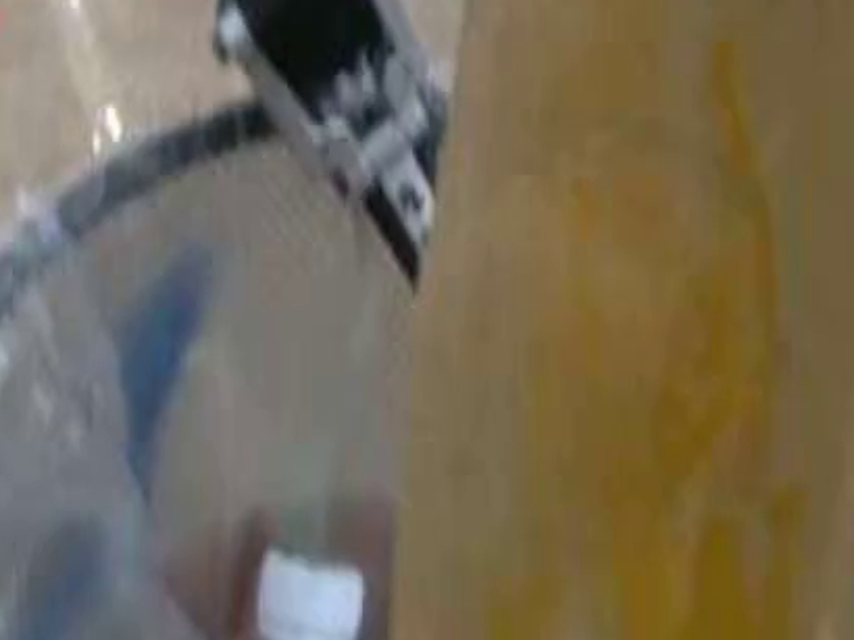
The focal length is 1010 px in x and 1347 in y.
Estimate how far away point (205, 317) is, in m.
0.269
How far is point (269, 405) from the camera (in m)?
0.290
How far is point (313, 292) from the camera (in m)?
0.281
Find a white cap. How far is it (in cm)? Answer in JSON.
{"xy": [309, 599], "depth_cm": 30.1}
